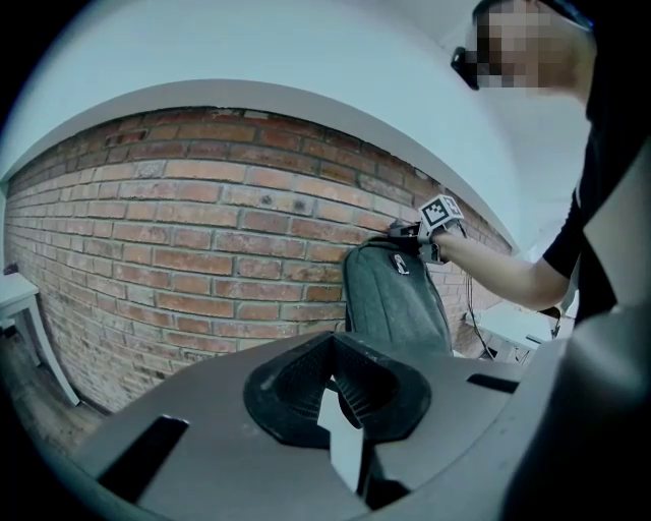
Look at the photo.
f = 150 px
> distance the spot at (x=398, y=232) and the spot at (x=250, y=169)
Answer in inches.
~17 inches
> Judge whether the spot at (x=375, y=225) lies more than 30 inches away from the camera. Write 1 for yes and 0 for no.
0
> Compute the depth of the spot at (x=247, y=146) in camera coordinates. Answer in inches.
~13 inches
> the spot at (x=286, y=368) further from lens than the spot at (x=330, y=268)
Write 1 for yes and 0 for no.
0
> Could you work out the distance between the spot at (x=464, y=204) and the spot at (x=286, y=368), in inches?
~40 inches
> Which is the far one, the spot at (x=398, y=232) or the spot at (x=464, y=204)?
the spot at (x=464, y=204)
> depth of the spot at (x=250, y=169)
Answer in inches.
~13 inches
